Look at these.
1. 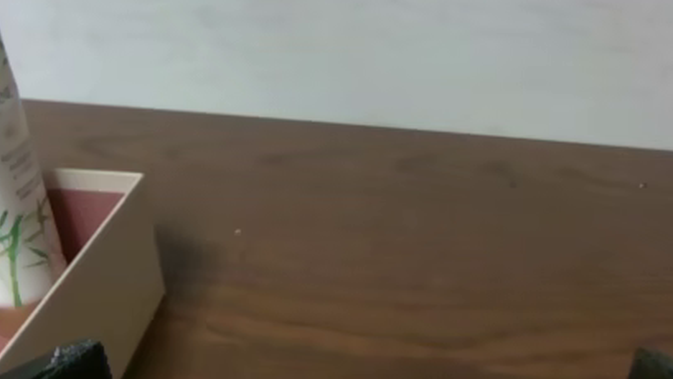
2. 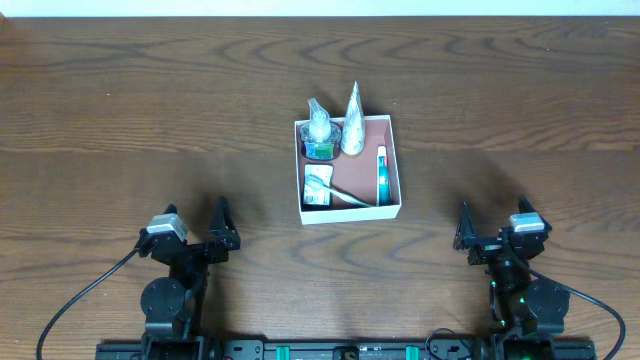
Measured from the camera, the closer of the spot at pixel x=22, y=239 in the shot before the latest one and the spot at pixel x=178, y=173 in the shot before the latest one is the spot at pixel x=22, y=239 in the shot before the latest one.
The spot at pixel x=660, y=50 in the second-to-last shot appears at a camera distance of 534 millimetres.
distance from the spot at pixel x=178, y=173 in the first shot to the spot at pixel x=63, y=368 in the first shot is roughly 444 millimetres
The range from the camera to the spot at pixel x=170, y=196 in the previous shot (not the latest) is 477 millimetres.
